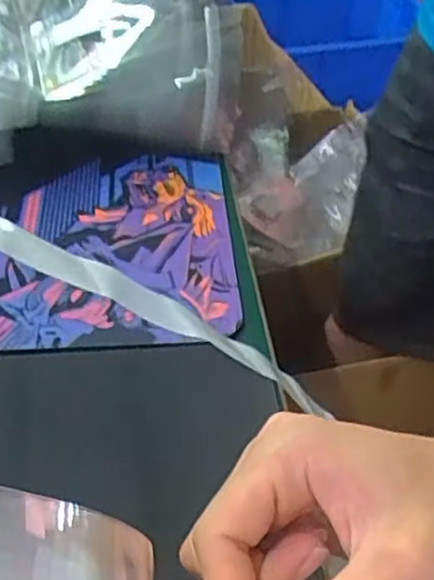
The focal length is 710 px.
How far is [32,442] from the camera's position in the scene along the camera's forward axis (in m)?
0.43

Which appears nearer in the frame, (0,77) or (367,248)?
(0,77)

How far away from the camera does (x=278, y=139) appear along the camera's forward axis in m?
1.17

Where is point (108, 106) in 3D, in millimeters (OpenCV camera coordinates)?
(-90, -147, 612)

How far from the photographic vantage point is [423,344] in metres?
0.90

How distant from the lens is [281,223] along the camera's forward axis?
1.07m

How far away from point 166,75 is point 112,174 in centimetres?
8.9

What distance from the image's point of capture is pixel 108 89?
0.60 meters

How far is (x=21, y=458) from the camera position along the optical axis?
0.42 m

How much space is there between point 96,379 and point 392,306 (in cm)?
50.3

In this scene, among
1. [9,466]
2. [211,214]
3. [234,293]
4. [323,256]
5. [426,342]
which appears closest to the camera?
[9,466]

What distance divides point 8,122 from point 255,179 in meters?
0.55

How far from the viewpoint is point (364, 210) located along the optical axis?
858mm

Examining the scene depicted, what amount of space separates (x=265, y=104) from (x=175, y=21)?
1.332 ft

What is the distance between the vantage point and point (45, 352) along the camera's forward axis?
1.496 ft

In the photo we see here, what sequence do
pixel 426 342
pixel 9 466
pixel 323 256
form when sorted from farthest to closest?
pixel 323 256
pixel 426 342
pixel 9 466

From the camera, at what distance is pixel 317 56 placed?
4.267ft

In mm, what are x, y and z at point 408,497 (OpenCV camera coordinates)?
(60, 65, 216)

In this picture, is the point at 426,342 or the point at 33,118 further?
the point at 426,342

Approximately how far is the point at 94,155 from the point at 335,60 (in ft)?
2.62

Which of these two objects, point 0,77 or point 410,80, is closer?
point 0,77

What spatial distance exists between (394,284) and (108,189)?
388mm

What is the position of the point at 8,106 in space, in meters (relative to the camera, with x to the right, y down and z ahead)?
(-0.171, -0.145, 0.599)
